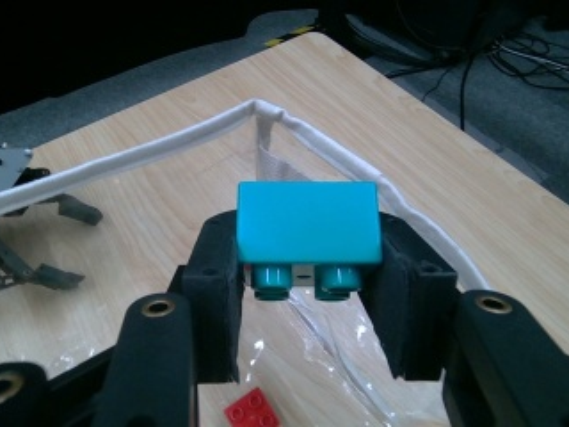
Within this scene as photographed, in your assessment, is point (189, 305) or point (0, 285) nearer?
point (189, 305)

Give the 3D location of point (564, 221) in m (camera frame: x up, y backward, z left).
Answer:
(-0.009, -0.425, -0.300)

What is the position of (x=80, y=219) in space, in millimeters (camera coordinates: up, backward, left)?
(-6, -385, 208)

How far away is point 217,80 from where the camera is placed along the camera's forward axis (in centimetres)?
53.8

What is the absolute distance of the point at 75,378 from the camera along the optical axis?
0.06m

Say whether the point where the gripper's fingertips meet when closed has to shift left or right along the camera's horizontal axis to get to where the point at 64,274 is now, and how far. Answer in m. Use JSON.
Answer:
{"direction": "left", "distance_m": 0.200}

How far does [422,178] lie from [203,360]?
1.376 feet

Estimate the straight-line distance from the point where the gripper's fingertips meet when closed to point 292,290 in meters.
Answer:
0.26

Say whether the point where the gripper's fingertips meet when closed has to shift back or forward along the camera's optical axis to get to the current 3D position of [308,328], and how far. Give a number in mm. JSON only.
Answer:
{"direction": "forward", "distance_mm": 232}

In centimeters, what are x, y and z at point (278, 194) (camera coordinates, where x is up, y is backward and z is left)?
(0.5, -9.3, 0.2)

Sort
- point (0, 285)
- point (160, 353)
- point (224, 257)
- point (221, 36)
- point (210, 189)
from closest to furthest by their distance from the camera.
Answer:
point (160, 353)
point (224, 257)
point (0, 285)
point (210, 189)
point (221, 36)

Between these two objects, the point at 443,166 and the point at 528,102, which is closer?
the point at 443,166

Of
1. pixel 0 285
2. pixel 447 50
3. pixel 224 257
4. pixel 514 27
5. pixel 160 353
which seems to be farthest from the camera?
pixel 514 27

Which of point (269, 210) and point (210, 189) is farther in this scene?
point (210, 189)

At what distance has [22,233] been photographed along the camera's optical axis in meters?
0.39

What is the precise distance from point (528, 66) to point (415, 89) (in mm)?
552

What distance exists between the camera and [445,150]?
0.48 metres

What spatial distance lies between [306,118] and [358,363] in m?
0.30

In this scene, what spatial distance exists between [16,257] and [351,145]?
0.37 metres

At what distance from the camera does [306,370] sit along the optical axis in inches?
12.77

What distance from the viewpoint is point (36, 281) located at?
323 mm

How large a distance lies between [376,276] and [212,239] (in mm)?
39

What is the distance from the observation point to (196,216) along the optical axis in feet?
1.34

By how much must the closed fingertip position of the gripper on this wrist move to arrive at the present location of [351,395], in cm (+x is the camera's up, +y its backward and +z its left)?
(-14.1, -20.2, -5.0)

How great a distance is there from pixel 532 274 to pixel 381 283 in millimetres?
373

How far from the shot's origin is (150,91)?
1.35 m

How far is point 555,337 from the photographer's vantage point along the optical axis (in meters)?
0.35
